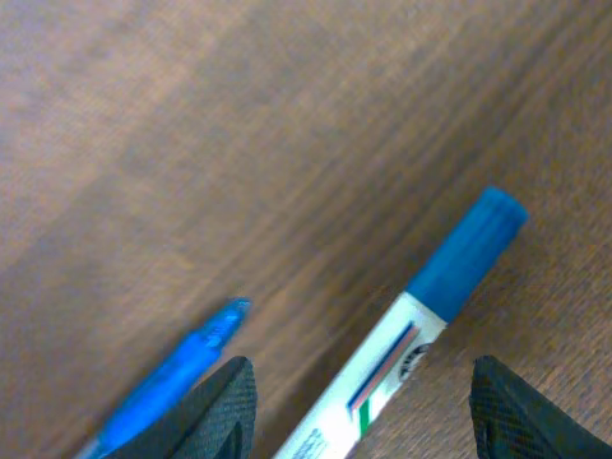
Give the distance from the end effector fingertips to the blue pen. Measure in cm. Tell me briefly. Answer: Approximately 6.8 cm.
